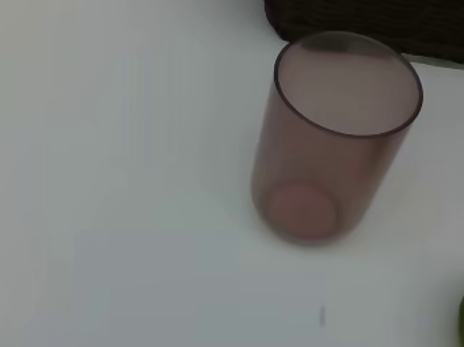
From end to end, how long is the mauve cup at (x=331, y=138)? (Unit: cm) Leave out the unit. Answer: 10.9
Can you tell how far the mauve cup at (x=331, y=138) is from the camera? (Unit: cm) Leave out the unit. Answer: 35.5
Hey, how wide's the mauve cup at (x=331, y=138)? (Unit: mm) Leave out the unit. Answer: 65
